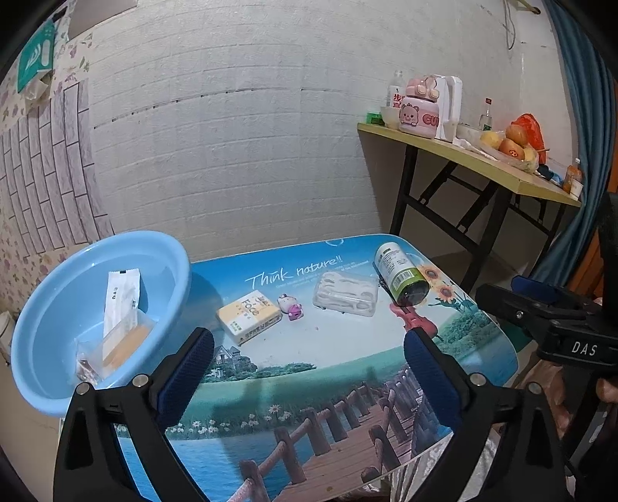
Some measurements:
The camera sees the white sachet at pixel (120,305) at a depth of 22.4 cm.
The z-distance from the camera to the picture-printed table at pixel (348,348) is 24.6 cm.
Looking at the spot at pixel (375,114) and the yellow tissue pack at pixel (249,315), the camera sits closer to the yellow tissue pack at pixel (249,315).
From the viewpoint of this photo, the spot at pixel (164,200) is 66.1 cm away.
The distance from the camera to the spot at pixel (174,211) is 69.5 cm.
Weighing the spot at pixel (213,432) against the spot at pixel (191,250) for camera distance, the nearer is the spot at pixel (213,432).
